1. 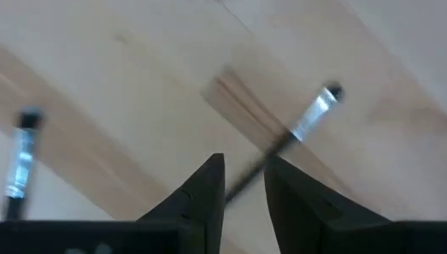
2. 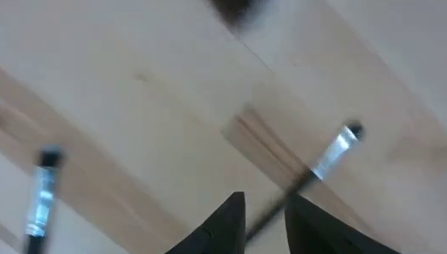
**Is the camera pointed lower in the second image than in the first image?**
no

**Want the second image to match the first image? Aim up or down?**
down

